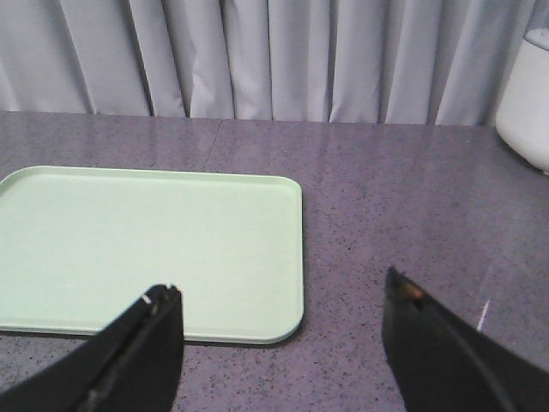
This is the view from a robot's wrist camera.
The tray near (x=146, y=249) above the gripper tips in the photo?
Yes.
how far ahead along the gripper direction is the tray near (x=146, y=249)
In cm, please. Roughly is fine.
29cm forward.
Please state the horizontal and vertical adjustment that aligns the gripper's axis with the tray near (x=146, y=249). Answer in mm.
It's 135mm left and 134mm down.
